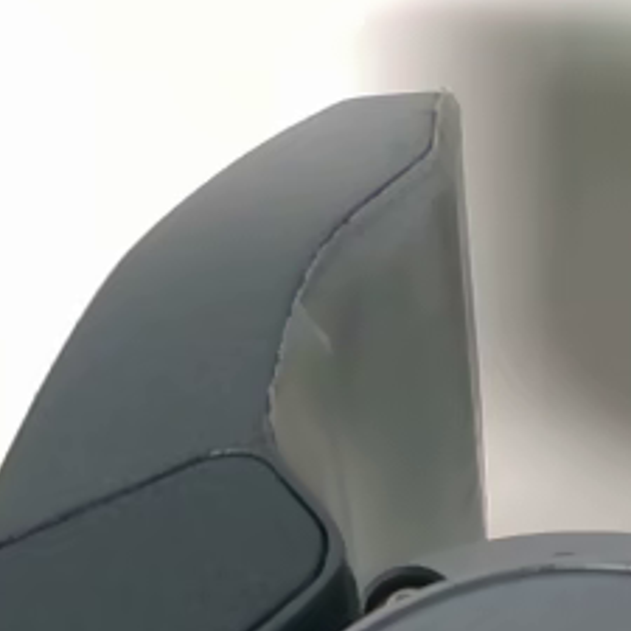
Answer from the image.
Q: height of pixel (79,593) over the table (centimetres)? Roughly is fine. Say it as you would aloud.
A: fourteen centimetres
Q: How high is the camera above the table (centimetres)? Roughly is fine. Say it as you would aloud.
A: nineteen centimetres
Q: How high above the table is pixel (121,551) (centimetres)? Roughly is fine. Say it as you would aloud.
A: fourteen centimetres
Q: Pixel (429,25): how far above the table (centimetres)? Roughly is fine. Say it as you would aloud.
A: zero centimetres
